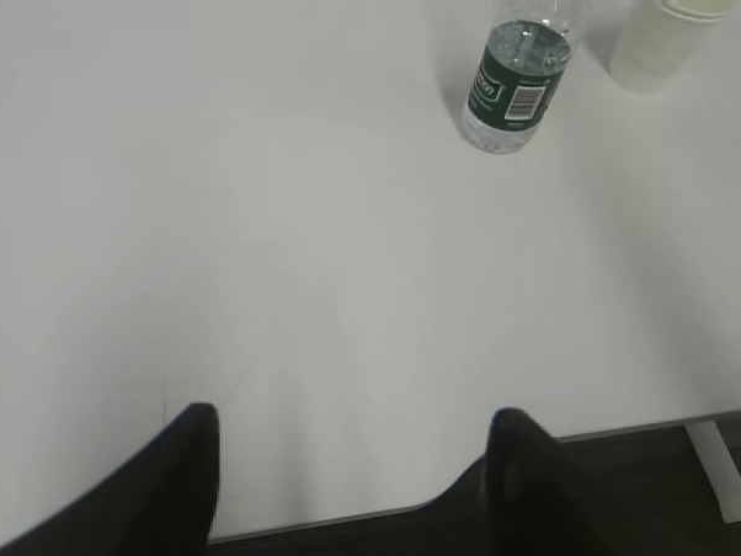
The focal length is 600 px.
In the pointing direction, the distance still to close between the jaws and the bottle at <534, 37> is 0.299 m.
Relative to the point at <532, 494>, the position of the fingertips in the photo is higher.
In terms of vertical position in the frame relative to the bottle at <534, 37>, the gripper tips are further down.
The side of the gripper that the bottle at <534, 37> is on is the right.
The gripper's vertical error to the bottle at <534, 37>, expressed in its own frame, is 0.075 m up.
